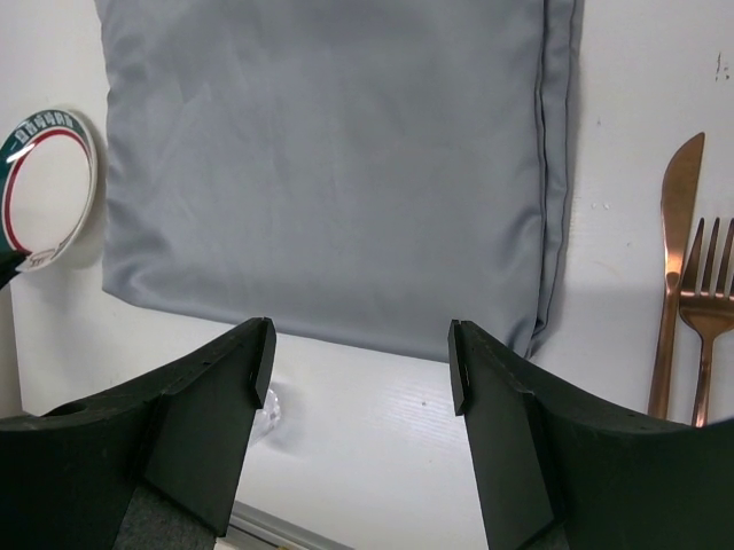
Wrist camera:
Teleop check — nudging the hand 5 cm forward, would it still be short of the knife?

yes

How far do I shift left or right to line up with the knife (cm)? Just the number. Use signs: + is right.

16.3

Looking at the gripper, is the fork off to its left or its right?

right

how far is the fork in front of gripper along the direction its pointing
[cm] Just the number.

5.1

